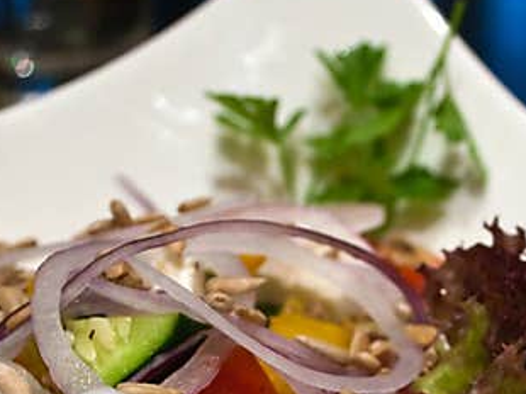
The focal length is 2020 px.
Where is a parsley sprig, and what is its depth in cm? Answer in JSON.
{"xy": [367, 131], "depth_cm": 45.1}
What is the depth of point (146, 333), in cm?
34.9
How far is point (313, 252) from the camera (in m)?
0.38
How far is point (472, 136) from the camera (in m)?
0.46
